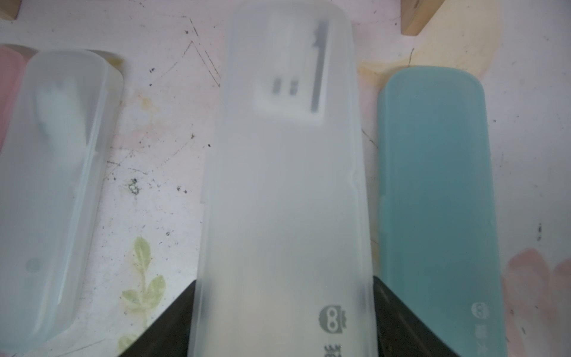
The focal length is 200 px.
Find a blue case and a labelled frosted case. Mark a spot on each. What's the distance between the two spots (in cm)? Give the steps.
Blue case: pixel (437, 239), depth: about 13.8 cm
Labelled frosted case: pixel (54, 153), depth: about 16.0 cm
Offset in the image plane: about 29.7 cm
Depth offset = 16.0 - 13.8 = 2.2 cm
Straight-line distance = sqrt(offset in the image plane^2 + depth offset^2) = sqrt(29.7^2 + 2.2^2) = 29.8 cm
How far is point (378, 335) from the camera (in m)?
0.079
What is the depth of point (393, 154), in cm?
14.9
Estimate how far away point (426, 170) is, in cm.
14.6
